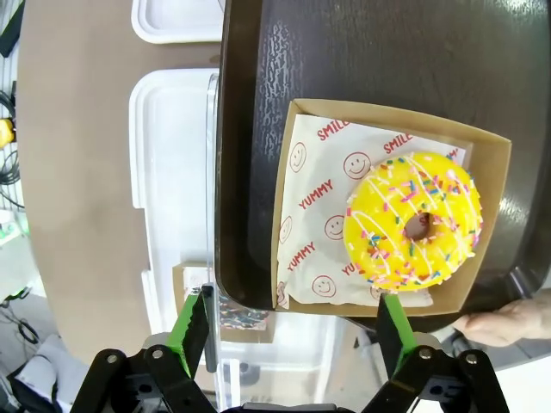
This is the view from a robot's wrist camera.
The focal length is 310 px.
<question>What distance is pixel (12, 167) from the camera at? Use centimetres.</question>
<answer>approximately 53.4 centimeters</answer>
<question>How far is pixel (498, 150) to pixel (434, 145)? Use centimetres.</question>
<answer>approximately 4.9 centimeters</answer>
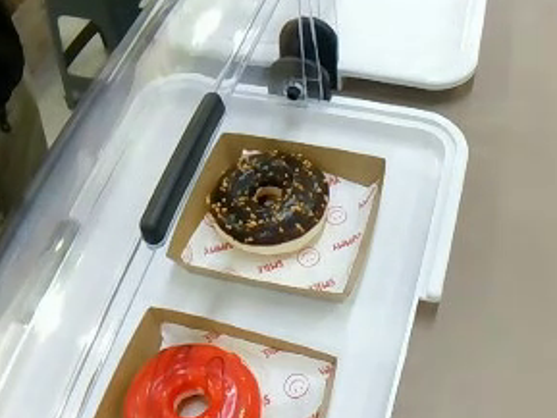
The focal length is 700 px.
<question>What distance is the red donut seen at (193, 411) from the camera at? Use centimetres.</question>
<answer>approximately 45.0 centimeters</answer>
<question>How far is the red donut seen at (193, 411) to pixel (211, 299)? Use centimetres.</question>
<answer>approximately 9.5 centimeters</answer>
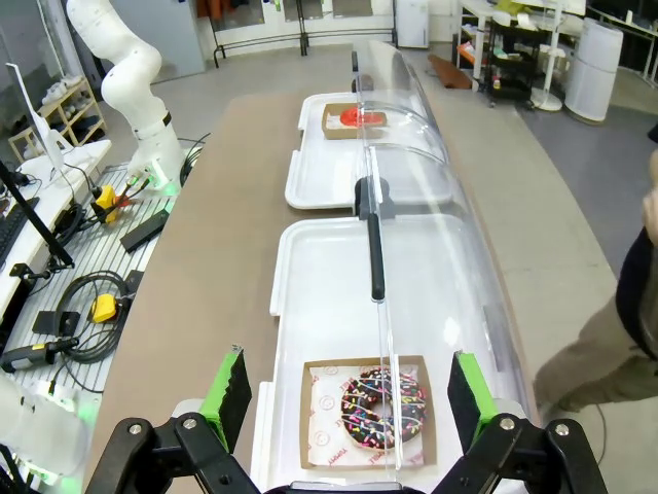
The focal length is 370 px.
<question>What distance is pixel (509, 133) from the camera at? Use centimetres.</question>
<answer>approximately 239.4 centimeters</answer>
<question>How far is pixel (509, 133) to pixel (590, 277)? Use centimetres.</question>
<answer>approximately 133.1 centimeters</answer>
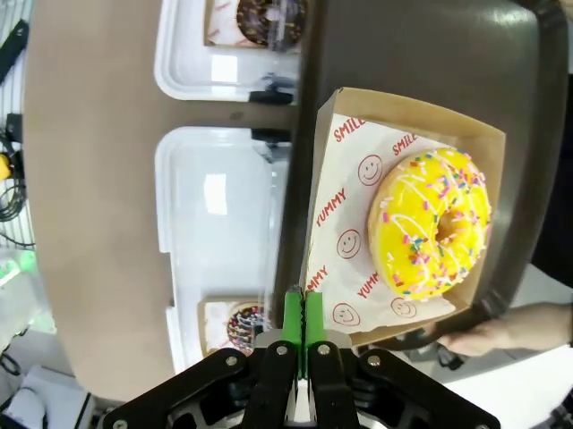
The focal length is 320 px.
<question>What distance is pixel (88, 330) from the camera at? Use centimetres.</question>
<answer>approximately 50.8 centimeters</answer>
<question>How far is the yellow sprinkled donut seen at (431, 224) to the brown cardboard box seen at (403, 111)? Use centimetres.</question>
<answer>approximately 6.1 centimeters</answer>
